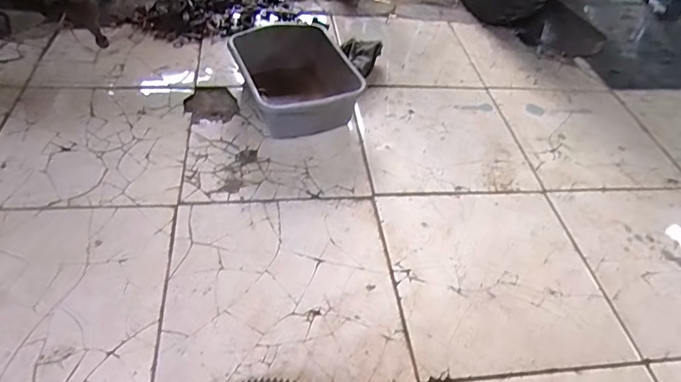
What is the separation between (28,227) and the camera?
85.6 cm

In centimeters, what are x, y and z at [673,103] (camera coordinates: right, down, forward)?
(97.2, -25.6, 136.3)

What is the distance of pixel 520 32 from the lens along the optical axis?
5.227 feet

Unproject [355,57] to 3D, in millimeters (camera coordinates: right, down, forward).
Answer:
(42, -359, 1252)

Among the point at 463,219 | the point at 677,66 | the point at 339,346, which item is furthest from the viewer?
the point at 677,66

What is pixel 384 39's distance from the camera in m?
1.472

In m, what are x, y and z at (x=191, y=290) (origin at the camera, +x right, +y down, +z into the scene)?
(-0.259, 0.173, 0.813)

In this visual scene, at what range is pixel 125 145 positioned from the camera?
104.4cm

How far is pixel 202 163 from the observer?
1.033 m

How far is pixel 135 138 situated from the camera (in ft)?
3.485

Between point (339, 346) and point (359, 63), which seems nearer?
point (339, 346)

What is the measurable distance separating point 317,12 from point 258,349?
115.7cm

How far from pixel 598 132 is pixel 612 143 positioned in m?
0.046

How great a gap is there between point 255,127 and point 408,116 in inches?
15.37

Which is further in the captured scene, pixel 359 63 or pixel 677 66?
pixel 677 66

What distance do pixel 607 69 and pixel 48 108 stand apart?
5.279ft

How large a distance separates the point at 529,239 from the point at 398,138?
38.2cm

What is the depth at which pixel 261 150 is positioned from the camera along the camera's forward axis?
1.077 metres

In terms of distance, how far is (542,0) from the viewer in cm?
136.7

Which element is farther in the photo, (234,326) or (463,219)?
(463,219)

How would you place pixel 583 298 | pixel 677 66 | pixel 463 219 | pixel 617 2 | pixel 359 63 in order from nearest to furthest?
pixel 583 298 < pixel 463 219 < pixel 359 63 < pixel 677 66 < pixel 617 2

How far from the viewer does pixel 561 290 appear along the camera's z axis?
34.79 inches

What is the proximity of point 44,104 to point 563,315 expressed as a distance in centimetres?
121.4
